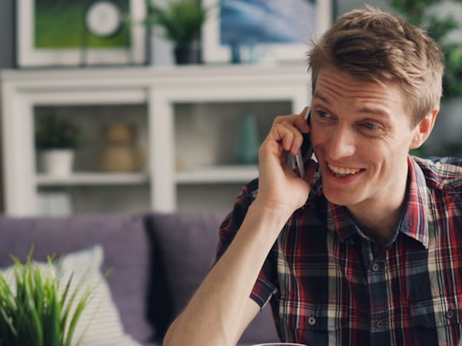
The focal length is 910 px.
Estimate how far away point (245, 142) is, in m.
3.72
